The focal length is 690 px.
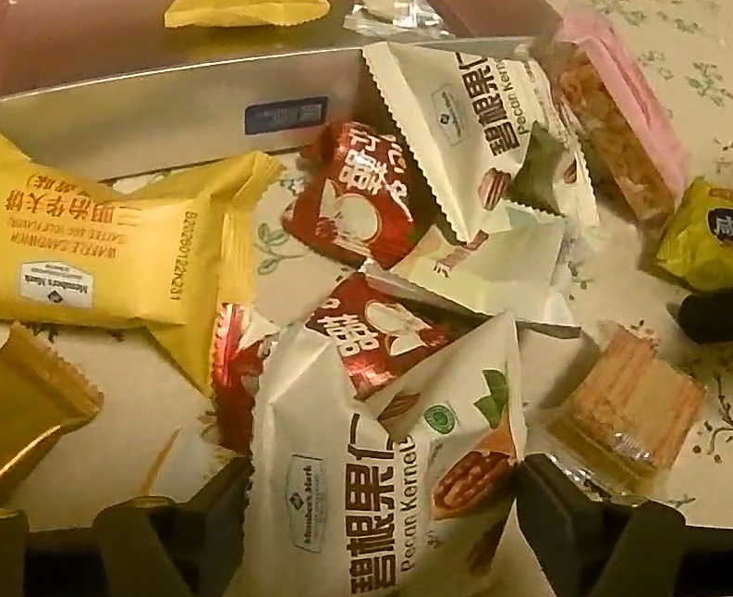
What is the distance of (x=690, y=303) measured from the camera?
0.228 meters

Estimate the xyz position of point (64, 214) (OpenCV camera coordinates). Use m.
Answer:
(-0.084, -0.023, 0.178)

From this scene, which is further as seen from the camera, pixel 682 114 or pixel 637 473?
pixel 682 114

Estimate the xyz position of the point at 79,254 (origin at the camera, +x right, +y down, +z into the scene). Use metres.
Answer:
(-0.079, -0.012, 0.178)

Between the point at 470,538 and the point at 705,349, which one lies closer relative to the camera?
the point at 470,538

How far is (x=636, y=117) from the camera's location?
0.237 metres

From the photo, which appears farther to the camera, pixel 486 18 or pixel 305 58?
pixel 486 18

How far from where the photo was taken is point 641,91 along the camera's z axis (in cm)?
23.5

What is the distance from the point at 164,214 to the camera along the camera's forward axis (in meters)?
0.183

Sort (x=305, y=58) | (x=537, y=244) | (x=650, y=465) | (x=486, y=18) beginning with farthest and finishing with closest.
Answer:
(x=486, y=18) → (x=305, y=58) → (x=537, y=244) → (x=650, y=465)

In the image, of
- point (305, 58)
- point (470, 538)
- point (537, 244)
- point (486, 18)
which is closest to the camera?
point (470, 538)

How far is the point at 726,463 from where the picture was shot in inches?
7.99

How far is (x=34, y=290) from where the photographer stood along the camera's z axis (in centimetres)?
17.9

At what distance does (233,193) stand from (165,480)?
8.4 centimetres

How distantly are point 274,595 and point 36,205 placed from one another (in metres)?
0.124

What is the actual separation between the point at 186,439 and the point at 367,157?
0.107 m

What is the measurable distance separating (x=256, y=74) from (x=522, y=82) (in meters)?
0.093

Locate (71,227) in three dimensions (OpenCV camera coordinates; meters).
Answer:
(-0.082, -0.020, 0.178)

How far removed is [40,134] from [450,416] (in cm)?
17.2

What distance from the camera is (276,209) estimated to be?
0.253 meters

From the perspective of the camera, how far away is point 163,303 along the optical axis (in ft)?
0.600

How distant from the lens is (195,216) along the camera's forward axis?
18.6 cm

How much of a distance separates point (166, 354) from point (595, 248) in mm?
161
